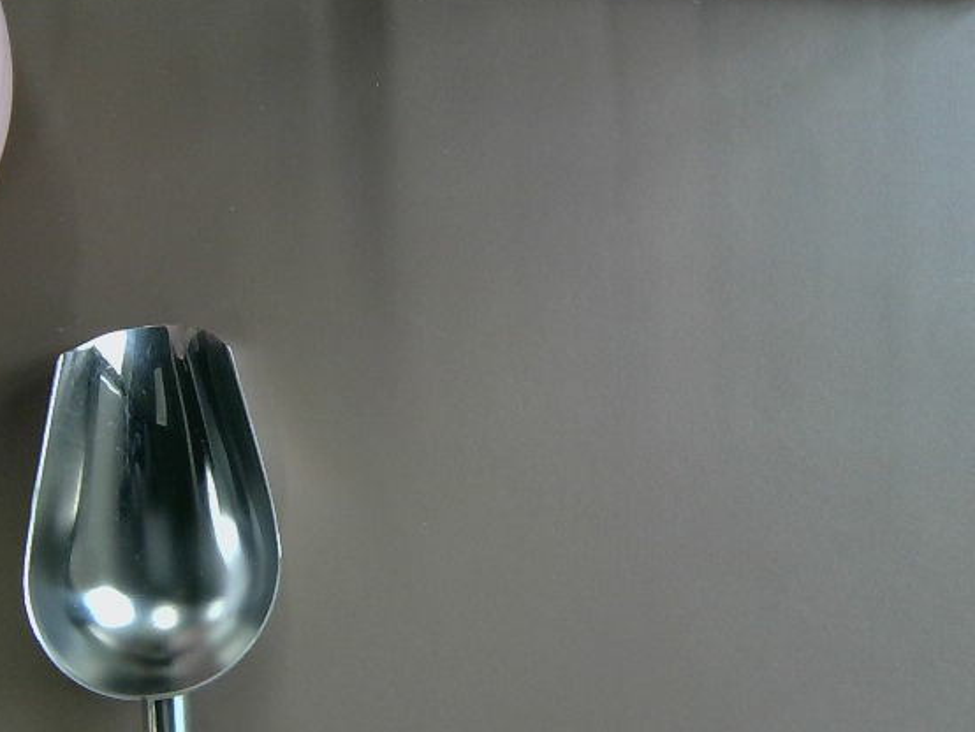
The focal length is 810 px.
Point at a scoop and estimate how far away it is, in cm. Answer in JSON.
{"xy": [152, 555], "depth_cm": 32.5}
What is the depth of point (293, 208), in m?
0.352
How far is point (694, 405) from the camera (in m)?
0.364
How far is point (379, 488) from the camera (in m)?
0.355
